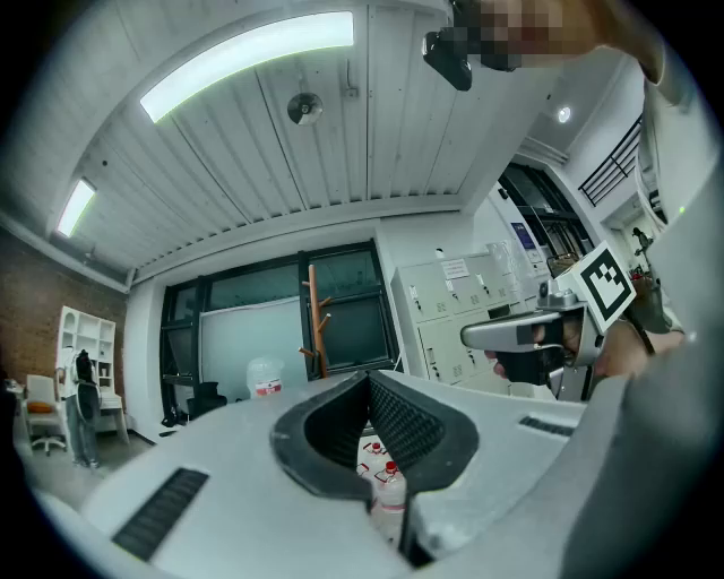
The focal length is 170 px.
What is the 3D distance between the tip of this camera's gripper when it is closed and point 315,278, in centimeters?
71.0

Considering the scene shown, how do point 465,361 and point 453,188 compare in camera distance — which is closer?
point 465,361

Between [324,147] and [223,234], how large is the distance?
1.710m

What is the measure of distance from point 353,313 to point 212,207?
6.813 ft

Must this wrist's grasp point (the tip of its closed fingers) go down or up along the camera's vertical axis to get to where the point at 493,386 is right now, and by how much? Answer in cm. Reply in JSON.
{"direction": "down", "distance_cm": 66.8}

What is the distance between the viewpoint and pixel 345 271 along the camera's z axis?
223.8 cm

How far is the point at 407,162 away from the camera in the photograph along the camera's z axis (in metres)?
1.531

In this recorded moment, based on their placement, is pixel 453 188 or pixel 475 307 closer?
pixel 475 307

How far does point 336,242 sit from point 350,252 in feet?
0.791

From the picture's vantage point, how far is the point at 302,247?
209.0 centimetres

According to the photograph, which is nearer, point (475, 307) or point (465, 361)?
point (465, 361)

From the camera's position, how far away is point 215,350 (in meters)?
1.798

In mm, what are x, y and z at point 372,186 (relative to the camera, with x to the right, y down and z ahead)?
(103, -1154, 1783)

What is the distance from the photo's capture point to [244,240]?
1.858 metres

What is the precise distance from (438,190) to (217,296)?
3490 mm

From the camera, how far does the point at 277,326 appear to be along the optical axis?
1.915m

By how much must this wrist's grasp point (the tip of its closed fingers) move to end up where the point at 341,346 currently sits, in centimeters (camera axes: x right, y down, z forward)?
(-27.6, 65.4, 183.9)

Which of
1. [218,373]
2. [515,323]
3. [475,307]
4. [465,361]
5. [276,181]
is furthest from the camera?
[218,373]

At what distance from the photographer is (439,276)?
4.096ft

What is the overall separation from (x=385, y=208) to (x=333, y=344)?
175.1 centimetres

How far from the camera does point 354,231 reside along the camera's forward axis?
6.533 feet

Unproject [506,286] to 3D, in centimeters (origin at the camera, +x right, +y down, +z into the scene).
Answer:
(121.8, -0.2, 121.6)

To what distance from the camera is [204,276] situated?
213.7 centimetres

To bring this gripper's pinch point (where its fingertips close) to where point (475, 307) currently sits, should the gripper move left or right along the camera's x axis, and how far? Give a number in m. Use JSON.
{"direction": "right", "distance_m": 0.844}

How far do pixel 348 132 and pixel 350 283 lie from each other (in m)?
1.637

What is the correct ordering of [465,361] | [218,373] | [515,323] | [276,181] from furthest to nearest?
[218,373]
[276,181]
[465,361]
[515,323]

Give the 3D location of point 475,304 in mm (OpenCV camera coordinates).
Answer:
(855, 137, 1168)
